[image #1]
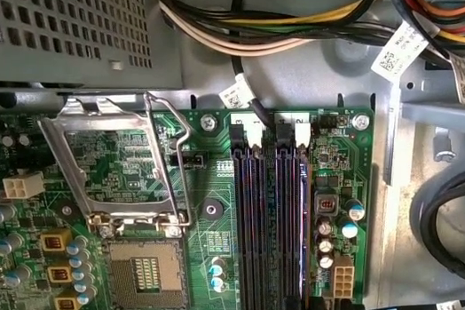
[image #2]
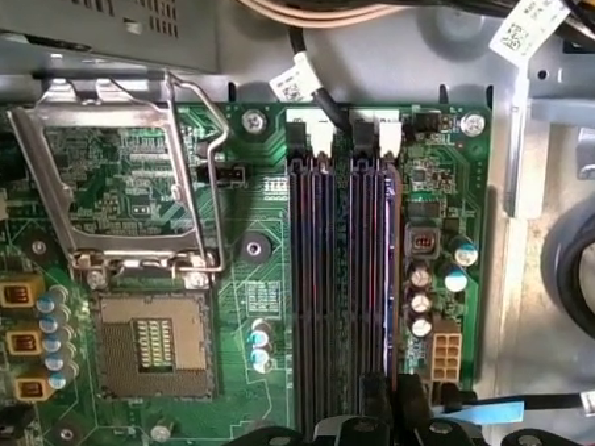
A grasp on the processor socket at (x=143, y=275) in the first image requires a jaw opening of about 41 mm.
